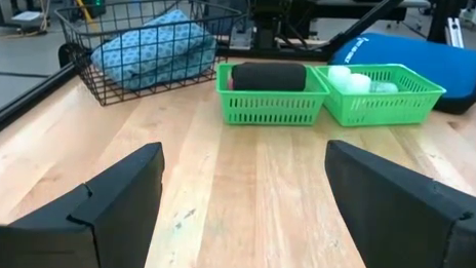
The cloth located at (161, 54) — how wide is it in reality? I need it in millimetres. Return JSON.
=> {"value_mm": 111}
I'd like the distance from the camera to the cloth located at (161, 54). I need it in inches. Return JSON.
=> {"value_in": 23}
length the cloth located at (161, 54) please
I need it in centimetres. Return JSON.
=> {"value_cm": 20}
